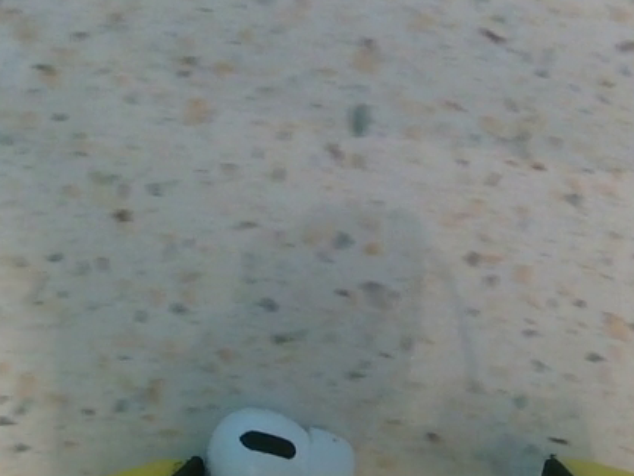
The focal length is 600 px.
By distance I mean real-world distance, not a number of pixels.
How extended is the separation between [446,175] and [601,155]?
2.7 centimetres

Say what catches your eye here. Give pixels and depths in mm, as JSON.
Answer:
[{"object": "small white plastic earbud", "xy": [275, 460], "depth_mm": 88}]

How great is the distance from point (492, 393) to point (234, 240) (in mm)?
49

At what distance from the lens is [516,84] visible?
3.87 inches

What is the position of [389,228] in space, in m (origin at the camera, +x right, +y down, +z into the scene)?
(0.012, -0.002, 0.097)

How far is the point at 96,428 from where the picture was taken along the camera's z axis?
9.6cm

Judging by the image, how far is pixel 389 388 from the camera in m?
0.095

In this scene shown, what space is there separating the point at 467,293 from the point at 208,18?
0.062 metres

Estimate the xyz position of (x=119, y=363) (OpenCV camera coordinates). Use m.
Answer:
(-0.032, 0.020, 0.097)

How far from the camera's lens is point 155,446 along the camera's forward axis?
9.5 cm

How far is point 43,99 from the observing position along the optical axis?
10.0 cm

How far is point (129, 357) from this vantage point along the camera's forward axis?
0.317 ft

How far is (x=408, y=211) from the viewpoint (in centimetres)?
9.7

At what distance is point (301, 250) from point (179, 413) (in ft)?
0.107

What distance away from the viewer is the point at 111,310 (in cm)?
9.7
